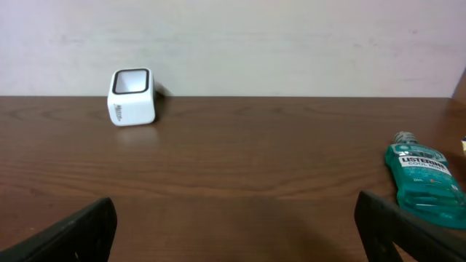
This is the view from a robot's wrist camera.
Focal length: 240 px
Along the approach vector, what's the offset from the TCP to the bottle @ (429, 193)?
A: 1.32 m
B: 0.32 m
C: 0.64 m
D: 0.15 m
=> D
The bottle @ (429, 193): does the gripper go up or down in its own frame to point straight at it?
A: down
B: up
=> A
